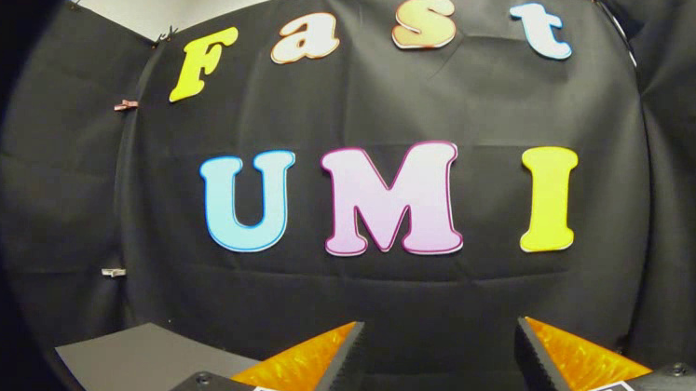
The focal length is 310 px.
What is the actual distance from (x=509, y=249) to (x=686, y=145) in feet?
1.933

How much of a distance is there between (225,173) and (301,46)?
50.6cm

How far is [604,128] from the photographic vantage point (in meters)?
0.595

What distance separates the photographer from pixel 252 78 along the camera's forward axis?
909 mm

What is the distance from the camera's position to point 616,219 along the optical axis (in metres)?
0.554

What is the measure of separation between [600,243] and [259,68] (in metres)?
1.177

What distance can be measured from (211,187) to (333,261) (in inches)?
18.65

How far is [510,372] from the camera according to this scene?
58.0 cm

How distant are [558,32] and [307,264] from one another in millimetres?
1104

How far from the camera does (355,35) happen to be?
0.831 metres

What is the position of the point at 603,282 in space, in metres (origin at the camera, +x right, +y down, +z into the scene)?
(0.628, 0.262, 0.543)

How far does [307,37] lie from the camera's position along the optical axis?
2.872ft

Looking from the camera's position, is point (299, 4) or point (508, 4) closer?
point (508, 4)

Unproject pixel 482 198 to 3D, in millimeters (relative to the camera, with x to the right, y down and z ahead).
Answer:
(316, 8, 675)

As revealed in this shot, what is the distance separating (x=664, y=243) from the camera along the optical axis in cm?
45.2

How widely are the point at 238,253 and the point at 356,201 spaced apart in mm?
401

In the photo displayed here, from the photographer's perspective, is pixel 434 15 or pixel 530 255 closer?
pixel 530 255

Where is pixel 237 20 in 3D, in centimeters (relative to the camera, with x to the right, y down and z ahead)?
(-52.9, -80.0, 99.4)

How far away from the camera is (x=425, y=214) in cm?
71.0

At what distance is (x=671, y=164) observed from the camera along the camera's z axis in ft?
1.472

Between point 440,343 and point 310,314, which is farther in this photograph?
point 310,314
